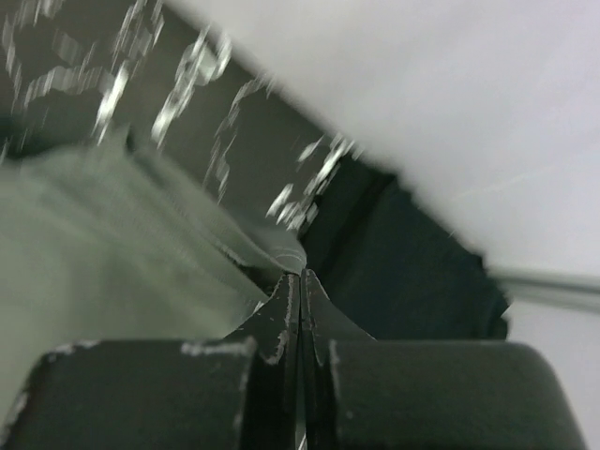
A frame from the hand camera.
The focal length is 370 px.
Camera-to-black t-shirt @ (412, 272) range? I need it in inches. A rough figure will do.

14 in

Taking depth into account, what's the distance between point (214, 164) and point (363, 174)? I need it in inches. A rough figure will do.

5 in

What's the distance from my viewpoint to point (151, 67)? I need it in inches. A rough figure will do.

10 in

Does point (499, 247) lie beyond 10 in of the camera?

Yes

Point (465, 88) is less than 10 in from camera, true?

Yes

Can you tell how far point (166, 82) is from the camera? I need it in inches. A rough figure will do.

10 in

